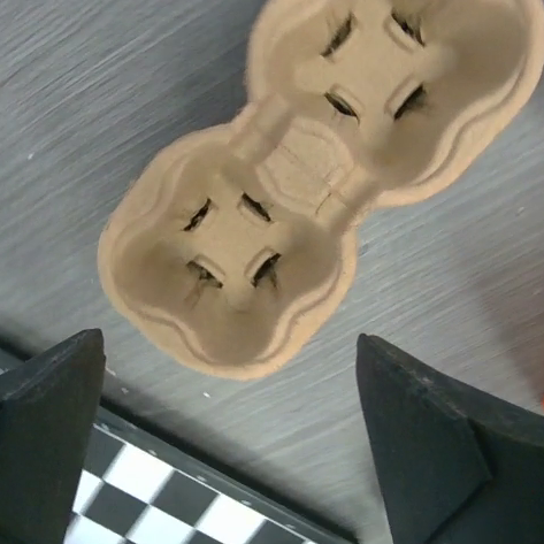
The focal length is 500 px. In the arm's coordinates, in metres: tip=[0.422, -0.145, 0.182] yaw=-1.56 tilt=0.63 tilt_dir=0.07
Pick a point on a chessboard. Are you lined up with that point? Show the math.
Chessboard: at (160, 503)
Going straight down, the gripper lands at: (242, 257)
Offset right in the image ≈ -0.058 m
Offset up in the image ≈ -0.180 m
Image right, in the arm's axes = (cos(yaw), sin(yaw)) = (cos(-1.56), sin(-1.56)) = (0.011, -1.000)
Image up, in the arm's axes = (-sin(yaw), cos(yaw)) = (1.000, 0.011)
Move = offset right · image right + offset up · image up = -0.058 · (0.011, -1.000) + (-0.180) · (1.000, 0.011) = (-0.181, 0.056) m
New position = tip + move = (0.422, -0.145) + (-0.181, 0.056) = (0.241, -0.089) m
Distance to move = √((-0.181)² + 0.056²) = 0.189 m
Lined up (within 0.02 m)? 0.189 ≥ 0.02, so no
